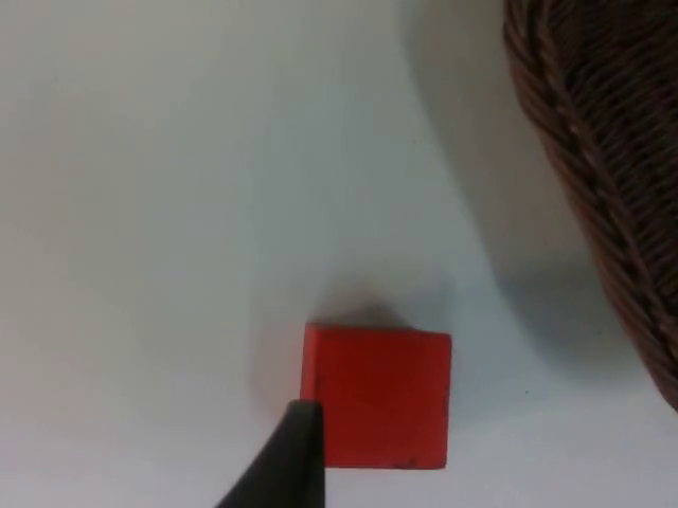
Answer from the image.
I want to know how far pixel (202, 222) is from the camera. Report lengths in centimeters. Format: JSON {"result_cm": 26.9}
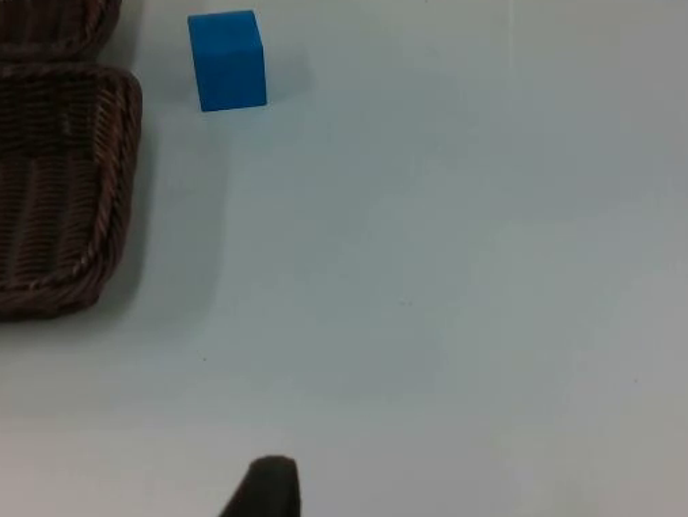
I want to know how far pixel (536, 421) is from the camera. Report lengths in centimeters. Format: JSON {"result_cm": 44.2}
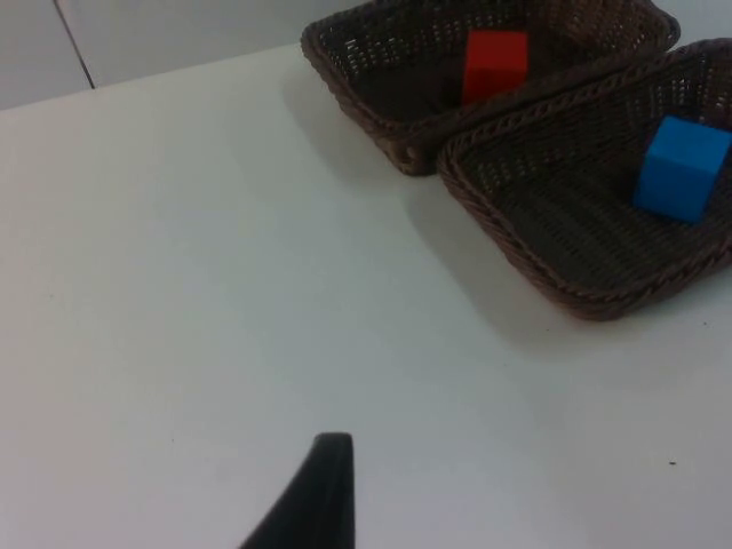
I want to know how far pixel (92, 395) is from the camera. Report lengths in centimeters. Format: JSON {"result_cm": 47.8}
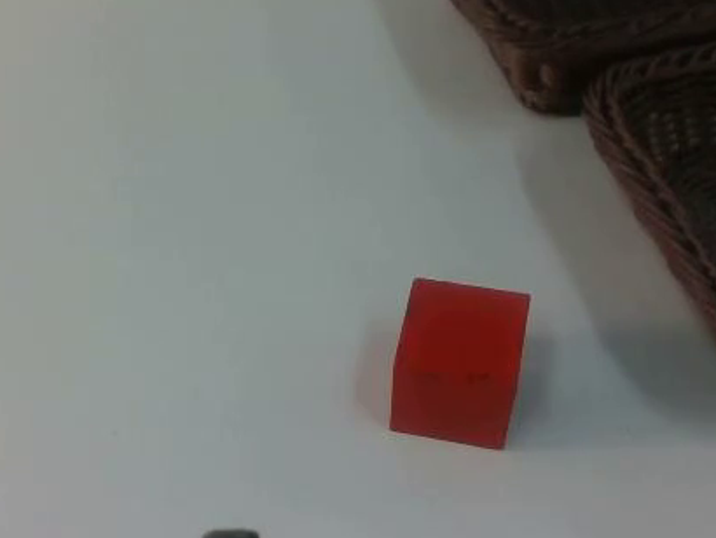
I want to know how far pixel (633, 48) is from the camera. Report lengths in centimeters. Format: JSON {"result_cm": 53.0}
